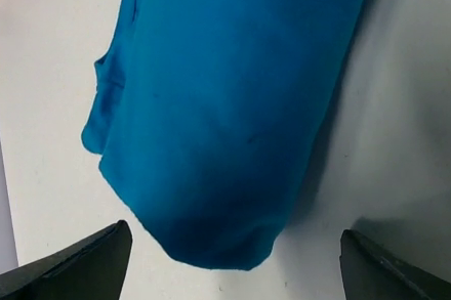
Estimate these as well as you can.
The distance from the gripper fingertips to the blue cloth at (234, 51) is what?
6 centimeters

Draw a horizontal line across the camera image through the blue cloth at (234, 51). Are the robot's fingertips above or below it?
below

